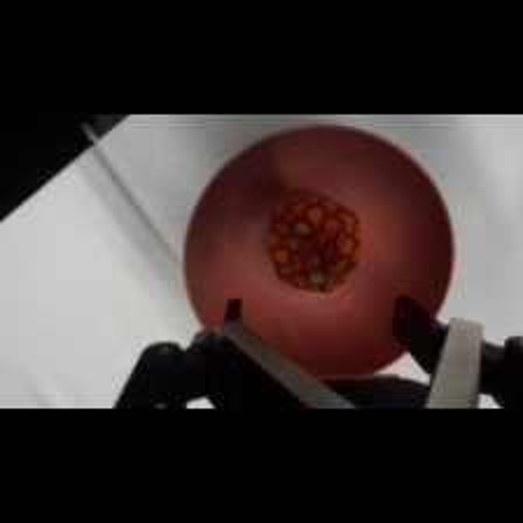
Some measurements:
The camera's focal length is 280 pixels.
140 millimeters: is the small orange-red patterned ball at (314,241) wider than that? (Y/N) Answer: N
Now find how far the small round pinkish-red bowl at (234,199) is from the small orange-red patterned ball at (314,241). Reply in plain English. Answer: Just about 71 millimeters.
